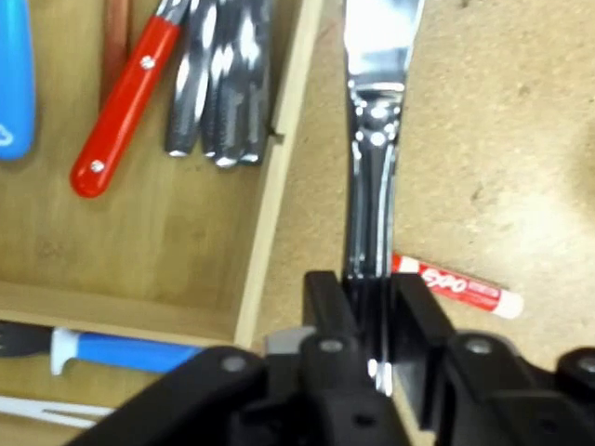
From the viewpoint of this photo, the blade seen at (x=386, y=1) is 15.3 centimetres away.
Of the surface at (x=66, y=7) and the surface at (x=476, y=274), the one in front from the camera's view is the surface at (x=66, y=7).
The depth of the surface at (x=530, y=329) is 51.2 centimetres.
